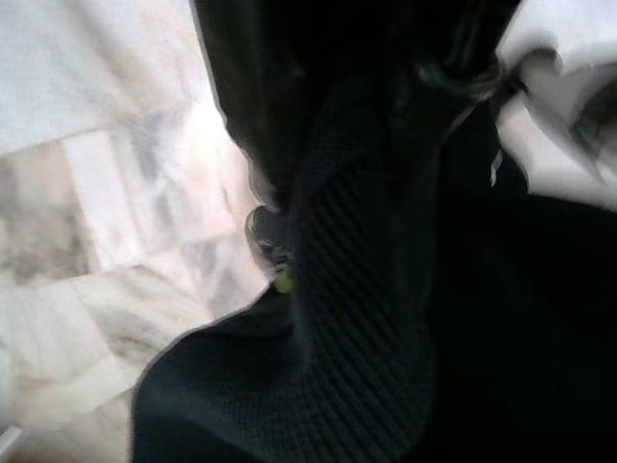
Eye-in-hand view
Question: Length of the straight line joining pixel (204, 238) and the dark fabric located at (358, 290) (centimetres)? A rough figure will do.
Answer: 79

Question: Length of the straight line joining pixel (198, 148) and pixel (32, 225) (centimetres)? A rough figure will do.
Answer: 44

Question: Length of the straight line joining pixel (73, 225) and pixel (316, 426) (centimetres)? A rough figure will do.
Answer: 94

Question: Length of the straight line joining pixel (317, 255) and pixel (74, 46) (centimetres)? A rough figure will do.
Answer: 83

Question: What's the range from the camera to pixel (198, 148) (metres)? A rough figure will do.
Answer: 0.74

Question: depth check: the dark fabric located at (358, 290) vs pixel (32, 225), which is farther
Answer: pixel (32, 225)

